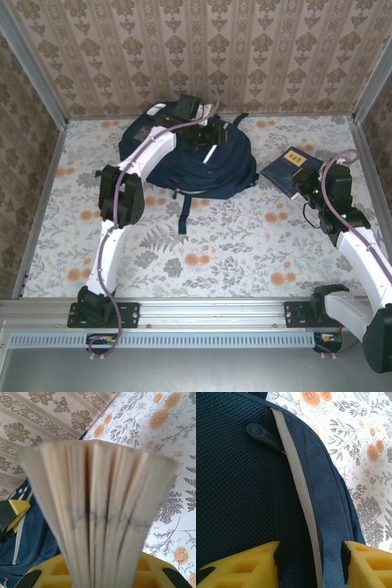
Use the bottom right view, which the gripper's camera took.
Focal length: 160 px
Q1. lateral delta fingertips to the bag at (226, 494)
Round it. Say it as you would aloud.
A1. left by four centimetres

